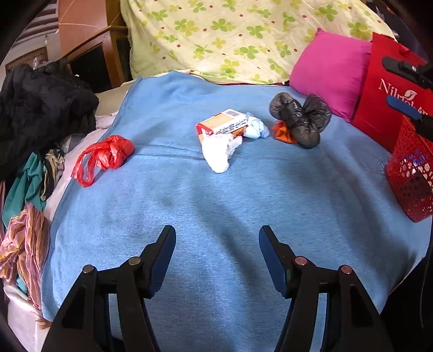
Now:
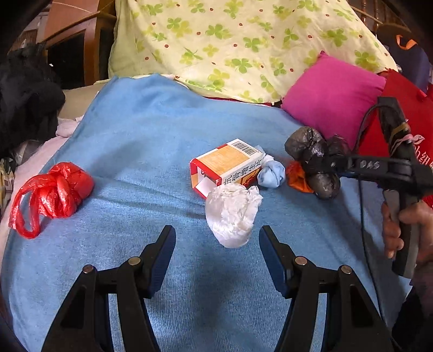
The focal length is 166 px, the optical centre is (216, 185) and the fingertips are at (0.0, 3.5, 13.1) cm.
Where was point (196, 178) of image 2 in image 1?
[202, 137]
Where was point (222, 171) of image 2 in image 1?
[214, 127]
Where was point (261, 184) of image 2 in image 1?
[245, 135]
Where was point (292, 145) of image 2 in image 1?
[273, 109]
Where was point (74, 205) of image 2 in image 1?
[121, 159]
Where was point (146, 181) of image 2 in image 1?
[169, 143]
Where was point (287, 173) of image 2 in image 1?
[273, 129]
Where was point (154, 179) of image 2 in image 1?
[175, 141]
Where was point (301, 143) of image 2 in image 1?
[277, 106]
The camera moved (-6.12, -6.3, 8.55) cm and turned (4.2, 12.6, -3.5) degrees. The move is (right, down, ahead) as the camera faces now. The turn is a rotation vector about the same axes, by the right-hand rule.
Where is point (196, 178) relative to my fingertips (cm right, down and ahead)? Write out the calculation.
Match in image 1: (202, 137)
Lens distortion: too large to triangulate
Depth by eye ≈ 19.5 cm
Right of the camera = (x − centre x) × depth / focal length = (196 − 216) × 19.5 / 166 = -2.3 cm
Down from the camera = (y − centre y) × depth / focal length = (178 − 185) × 19.5 / 166 = -0.8 cm
Offset = (right, down, depth) − fingertips = (-2.3, -0.8, 19.5) − (0.0, 3.5, 13.1) = (-2.3, -4.3, 6.4) cm
Is that point where the fingertips would close? no
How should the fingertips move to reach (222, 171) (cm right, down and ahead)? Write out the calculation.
Match in image 1: (214, 127)
Lens distortion: small
Without the rotation = (214, 127) rotated by (-4.2, -12.6, 3.5) degrees = (181, 138)
Parallax in x = 181 − 222 = -41 px
Pixels from centre = 181 − 216 = -35 px
Depth = (focal length × move right − pixels from centre × move ahead) / parallax = (166 × (-6.12) − (-35) × 8.55) / (-41) = (-1015.92 − (-299.25)) / (-41) = -716.67 / (-41) = 17.5 cm
Right of the camera = (x − centre x) × depth / focal length = (222 − 216) × 17.5 / 166 = 0.6 cm
Down from the camera = (y − centre y) × depth / focal length = (171 − 185) × 17.5 / 166 = -1.5 cm
Offset = (right, down, depth) − fingertips = (0.6, -1.5, 17.5) − (0.0, 3.5, 13.1) = (0.6, -5.0, 4.4) cm
Is that point where the fingertips would close? no
